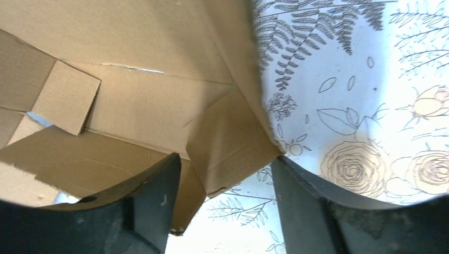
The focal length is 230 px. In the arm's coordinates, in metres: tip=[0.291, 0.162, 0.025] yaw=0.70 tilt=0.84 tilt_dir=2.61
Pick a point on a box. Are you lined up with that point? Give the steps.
Box: at (133, 71)
Where the gripper would land if lowered straight down: (227, 156)
Error right in the picture: about -0.083 m
Error up in the picture: about 0.062 m
Picture right, in the arm's axes = (cos(yaw), sin(yaw)) = (cos(0.70), sin(0.70)) = (0.765, 0.644)
Picture up, in the arm's axes = (-sin(yaw), cos(yaw)) = (-0.644, 0.765)
Move = error right * picture right + error up * picture up = -0.083 * (0.765, 0.644) + 0.062 * (-0.644, 0.765) = (-0.103, -0.006) m
New position = tip + move = (0.291, 0.162) + (-0.103, -0.006) = (0.188, 0.156) m
Length of the move = sqrt((-0.103)^2 + (-0.006)^2) = 0.103 m
Lined up (within 0.02 m)? 0.103 >= 0.02, so no
